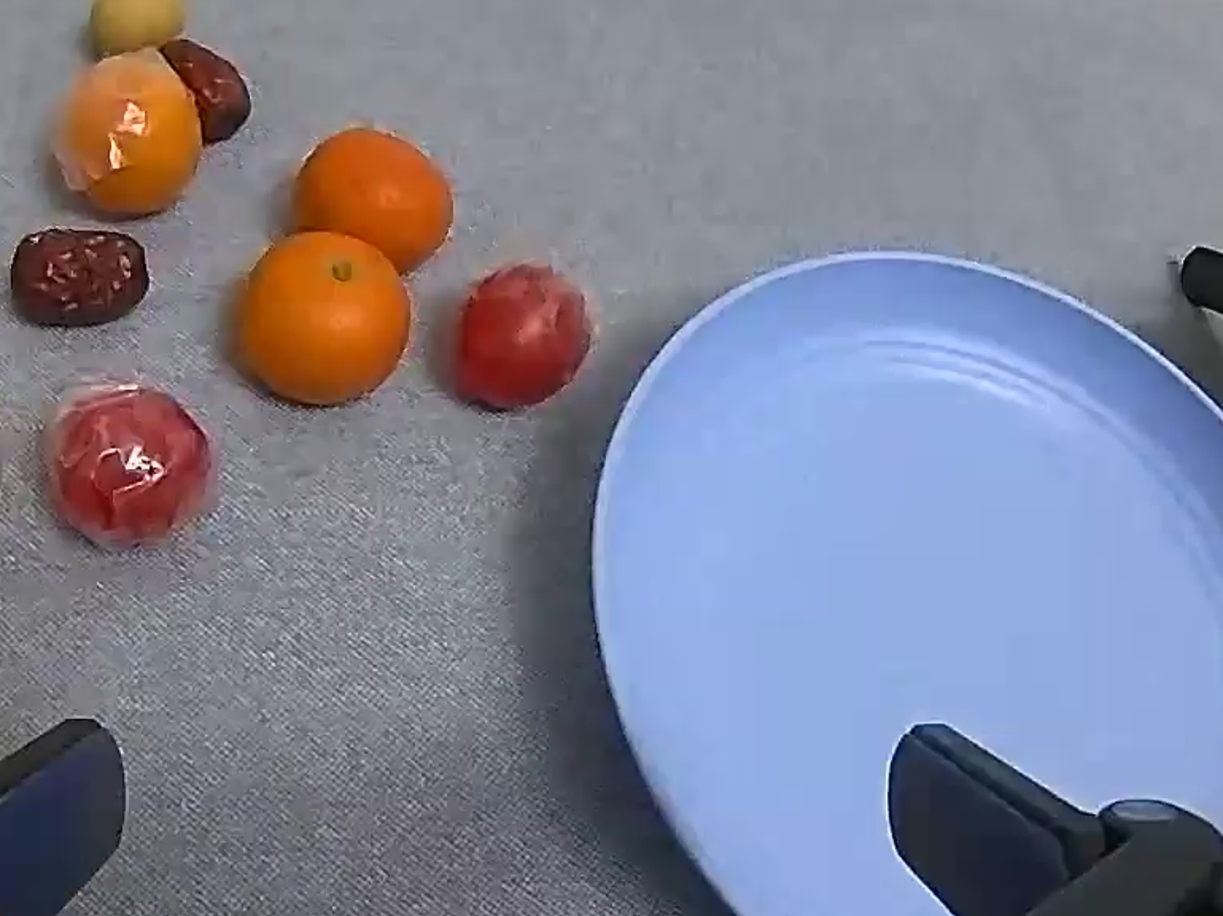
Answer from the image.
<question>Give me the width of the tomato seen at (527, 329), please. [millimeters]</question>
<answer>I'd put it at 31 millimeters.</answer>
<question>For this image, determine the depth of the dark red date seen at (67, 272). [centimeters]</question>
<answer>Depth: 25.3 centimeters.</answer>
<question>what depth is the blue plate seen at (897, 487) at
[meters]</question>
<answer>It's roughly 0.275 meters from the lens.</answer>
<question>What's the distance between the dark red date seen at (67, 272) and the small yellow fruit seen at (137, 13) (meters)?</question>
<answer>The distance is about 0.094 meters.</answer>
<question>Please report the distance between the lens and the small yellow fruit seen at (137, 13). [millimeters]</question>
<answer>The small yellow fruit seen at (137, 13) sits about 301 millimeters away.</answer>
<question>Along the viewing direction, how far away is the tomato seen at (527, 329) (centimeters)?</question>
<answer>26.2 centimeters.</answer>
